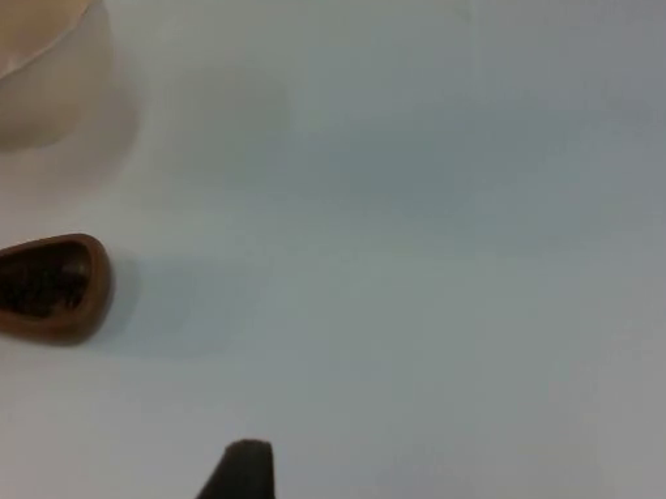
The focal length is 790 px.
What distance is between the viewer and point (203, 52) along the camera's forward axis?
0.67 meters

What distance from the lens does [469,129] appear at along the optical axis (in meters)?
0.60

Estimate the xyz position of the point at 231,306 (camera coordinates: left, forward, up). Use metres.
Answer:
(0.063, 0.489, -0.035)

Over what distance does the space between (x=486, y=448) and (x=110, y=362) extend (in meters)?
0.22

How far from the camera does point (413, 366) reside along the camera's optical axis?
0.46m

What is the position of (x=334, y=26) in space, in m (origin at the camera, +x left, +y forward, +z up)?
(-0.001, 0.690, 0.190)

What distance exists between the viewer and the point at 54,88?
19.47 inches

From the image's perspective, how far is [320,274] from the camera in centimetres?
50.5

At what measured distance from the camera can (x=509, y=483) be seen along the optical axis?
16.15 inches

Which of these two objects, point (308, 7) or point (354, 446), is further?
point (308, 7)

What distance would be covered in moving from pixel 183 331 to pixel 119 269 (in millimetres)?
68

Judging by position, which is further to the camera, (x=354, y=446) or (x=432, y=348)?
(x=432, y=348)

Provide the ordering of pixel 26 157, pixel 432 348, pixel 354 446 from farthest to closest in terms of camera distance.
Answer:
pixel 26 157 → pixel 432 348 → pixel 354 446

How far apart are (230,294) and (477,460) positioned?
18.0cm

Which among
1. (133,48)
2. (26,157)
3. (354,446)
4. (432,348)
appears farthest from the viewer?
(133,48)

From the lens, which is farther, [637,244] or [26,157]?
[26,157]

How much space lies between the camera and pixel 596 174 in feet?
1.85

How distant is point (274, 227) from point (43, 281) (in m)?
0.15

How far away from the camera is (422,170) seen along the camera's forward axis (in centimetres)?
56.9

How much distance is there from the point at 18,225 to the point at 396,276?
25.7cm

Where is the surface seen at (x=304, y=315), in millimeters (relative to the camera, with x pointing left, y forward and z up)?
(17, 484, -40)

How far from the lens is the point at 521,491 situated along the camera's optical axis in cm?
40.7

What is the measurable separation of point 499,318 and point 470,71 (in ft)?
0.81
